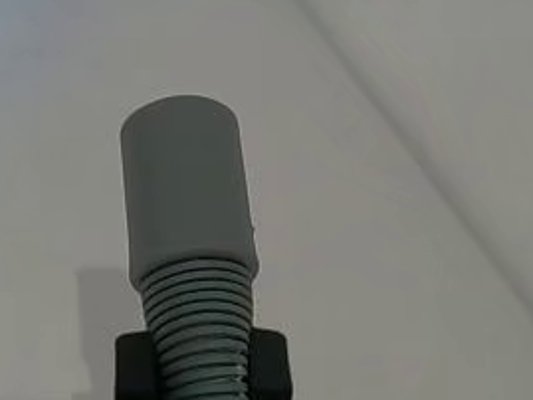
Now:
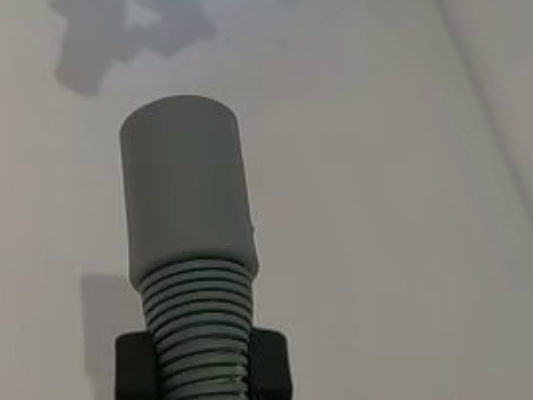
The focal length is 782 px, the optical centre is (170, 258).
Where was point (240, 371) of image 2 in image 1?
on the gripper
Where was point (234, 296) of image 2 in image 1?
on the gripper
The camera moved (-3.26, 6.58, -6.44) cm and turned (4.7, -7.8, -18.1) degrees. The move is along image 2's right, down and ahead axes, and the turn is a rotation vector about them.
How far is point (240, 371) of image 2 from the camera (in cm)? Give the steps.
Same point in image 1: it moves with the camera, so can't triangulate
Estimated depth ~ 16.3 cm
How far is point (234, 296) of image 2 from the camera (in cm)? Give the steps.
Same point in image 1: it moves with the camera, so can't triangulate
Estimated depth ~ 16.9 cm
